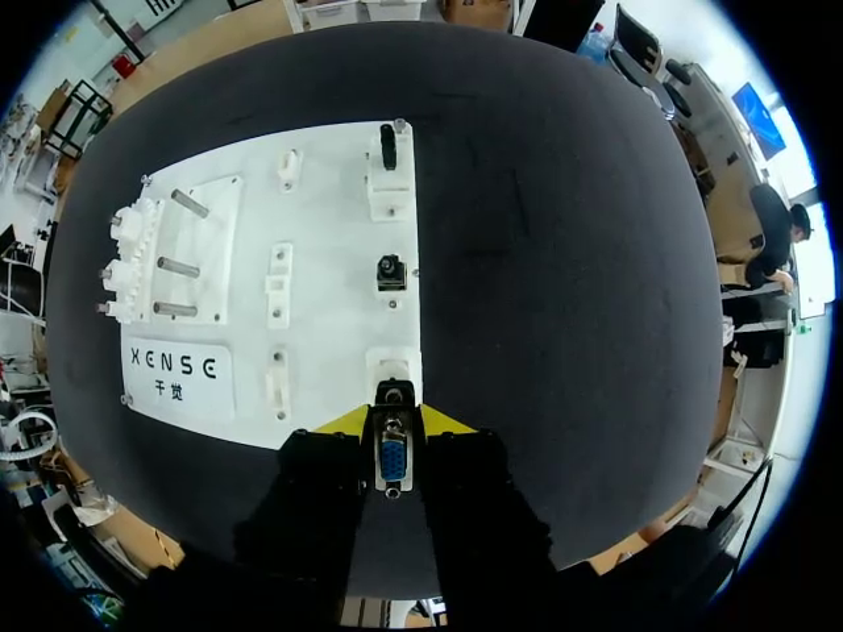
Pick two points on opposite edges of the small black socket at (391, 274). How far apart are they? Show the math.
True span ≈ 2.1 cm
Opposite edges: (391, 254), (391, 290)
Span in pixels = 290 - 254 = 36 px
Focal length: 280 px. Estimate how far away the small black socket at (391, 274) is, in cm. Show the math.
Distance = focal length × true span / span in pixels = 280 × 2.1 / 36 = 16.3 cm
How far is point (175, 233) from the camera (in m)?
0.18
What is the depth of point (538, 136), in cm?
20.2
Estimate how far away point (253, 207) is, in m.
0.18
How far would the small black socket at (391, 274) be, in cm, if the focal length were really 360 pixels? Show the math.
Distance = focal length × true span / span in pixels = 360 × 2.1 / 36 = 21.0 cm
